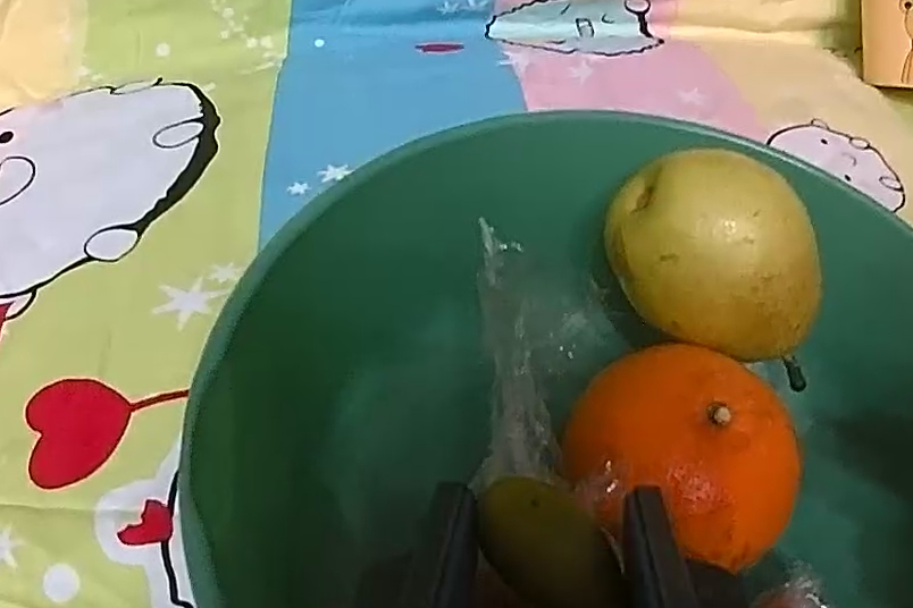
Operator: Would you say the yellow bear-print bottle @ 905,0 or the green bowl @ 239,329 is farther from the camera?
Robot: yellow bear-print bottle
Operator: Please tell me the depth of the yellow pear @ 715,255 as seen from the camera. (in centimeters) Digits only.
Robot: 17.0
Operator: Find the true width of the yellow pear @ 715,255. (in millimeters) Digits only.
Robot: 62
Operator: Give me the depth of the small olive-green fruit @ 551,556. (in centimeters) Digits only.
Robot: 11.0
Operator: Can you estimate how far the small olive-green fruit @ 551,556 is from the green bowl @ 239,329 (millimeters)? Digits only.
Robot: 75
